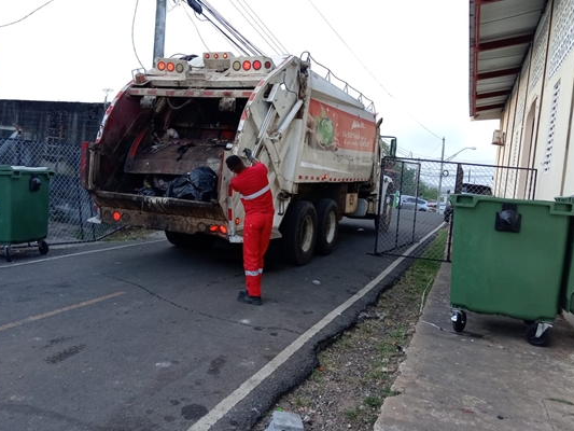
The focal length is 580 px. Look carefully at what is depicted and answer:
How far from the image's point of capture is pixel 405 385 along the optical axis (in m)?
4.07

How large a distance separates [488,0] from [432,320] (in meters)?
6.14

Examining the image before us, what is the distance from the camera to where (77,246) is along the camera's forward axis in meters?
9.66

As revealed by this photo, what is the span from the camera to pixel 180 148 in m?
8.08

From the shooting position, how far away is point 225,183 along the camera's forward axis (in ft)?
22.0

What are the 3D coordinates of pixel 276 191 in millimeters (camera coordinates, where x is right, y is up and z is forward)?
(-145, 325, 7737)

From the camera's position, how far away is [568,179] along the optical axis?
6562mm

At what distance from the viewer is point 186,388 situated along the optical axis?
386cm

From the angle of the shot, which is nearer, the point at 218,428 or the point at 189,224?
the point at 218,428

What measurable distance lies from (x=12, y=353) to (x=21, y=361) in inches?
7.3

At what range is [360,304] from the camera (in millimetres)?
6676

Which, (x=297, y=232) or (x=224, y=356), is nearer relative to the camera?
(x=224, y=356)

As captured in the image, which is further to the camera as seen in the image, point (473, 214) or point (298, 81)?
point (298, 81)

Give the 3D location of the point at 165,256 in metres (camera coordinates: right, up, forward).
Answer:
(-1.81, -0.62, 8.55)

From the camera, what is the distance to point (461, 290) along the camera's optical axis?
17.6 ft

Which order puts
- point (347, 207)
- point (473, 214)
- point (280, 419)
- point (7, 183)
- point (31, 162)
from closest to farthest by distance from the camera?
point (280, 419) < point (473, 214) < point (7, 183) < point (347, 207) < point (31, 162)

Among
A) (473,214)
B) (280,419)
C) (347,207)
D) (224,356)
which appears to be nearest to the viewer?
(280,419)

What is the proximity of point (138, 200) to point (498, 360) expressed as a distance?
464 centimetres

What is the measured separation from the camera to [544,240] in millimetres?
5113

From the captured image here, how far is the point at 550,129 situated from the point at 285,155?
3876 millimetres

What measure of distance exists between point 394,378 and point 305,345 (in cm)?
88

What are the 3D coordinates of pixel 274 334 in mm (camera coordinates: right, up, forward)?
(-117, -1071, 5202)

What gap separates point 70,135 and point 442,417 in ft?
61.2
